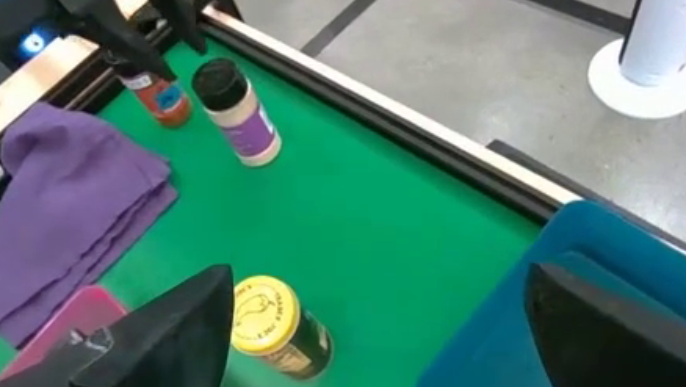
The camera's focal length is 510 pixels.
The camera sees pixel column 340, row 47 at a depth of 1829 mm.
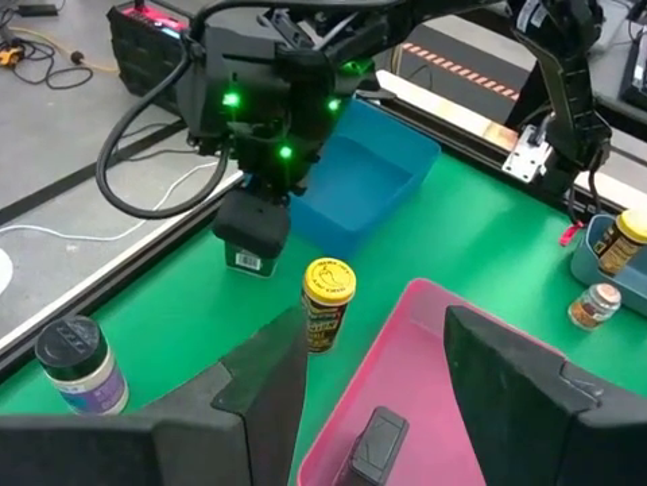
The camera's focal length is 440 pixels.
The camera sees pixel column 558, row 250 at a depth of 646 mm.
